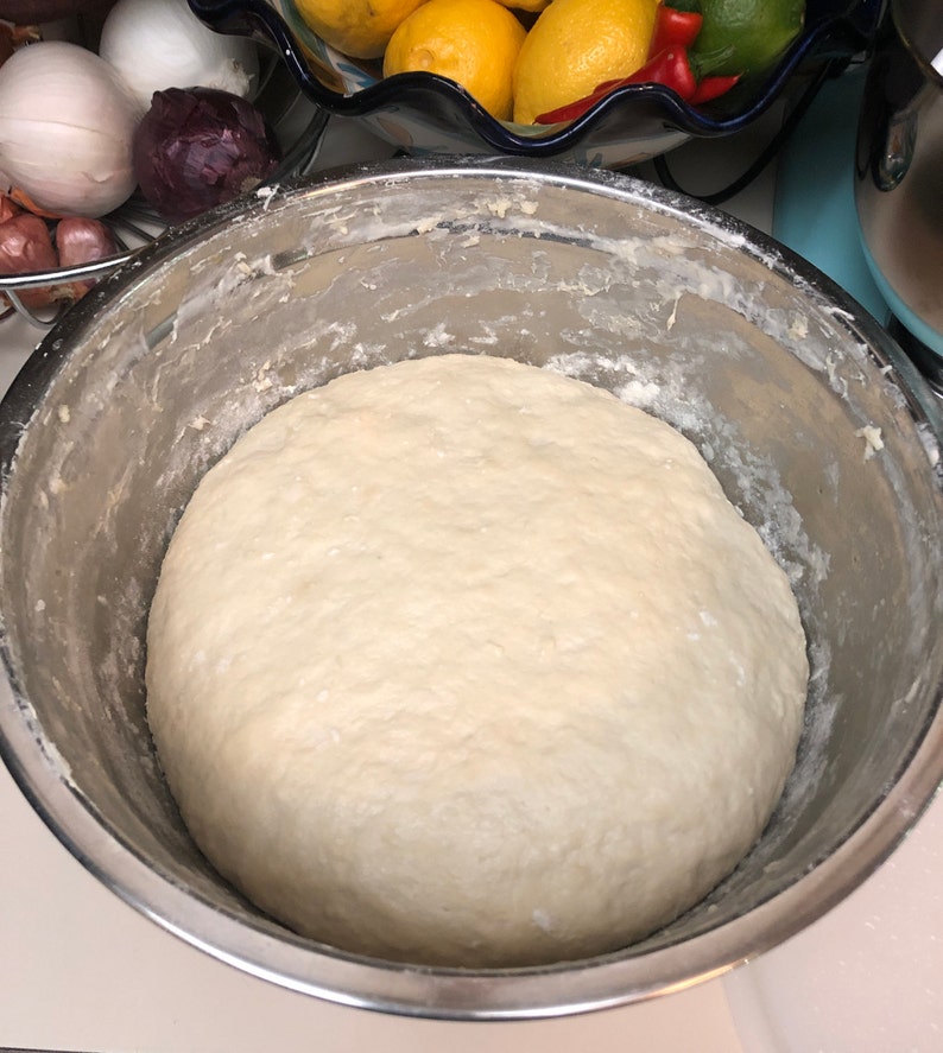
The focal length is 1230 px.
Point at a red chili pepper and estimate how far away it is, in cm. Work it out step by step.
Position in the image: (658, 74)
Edges: (535, 119), (736, 76)
Size in pixels = √((736 - 535)² + (119 - 76)²) = 206 px
Actual size ≈ 8.5 cm
Distance from the camera = focal length × actual size / size in pixels = 1230 × 8.5 / 206 = 50.8 cm
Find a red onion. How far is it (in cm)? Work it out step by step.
Position in the image: (201, 151)
Edges: (134, 173), (270, 127)
Size in pixels = √((270 - 134)² + (173 - 127)²) = 144 px
Actual size ≈ 6.6 cm
Distance from the camera = focal length × actual size / size in pixels = 1230 × 6.6 / 144 = 56.4 cm
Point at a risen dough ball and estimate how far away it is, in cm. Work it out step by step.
Position in the image: (470, 668)
Edges: (157, 597), (793, 735)
Size in pixels = √((793 - 157)² + (735 - 597)²) = 651 px
Actual size ≈ 25.3 cm
Distance from the camera = focal length × actual size / size in pixels = 1230 × 25.3 / 651 = 47.8 cm
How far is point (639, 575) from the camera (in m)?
0.500
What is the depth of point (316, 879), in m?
0.443
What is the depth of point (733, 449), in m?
0.553
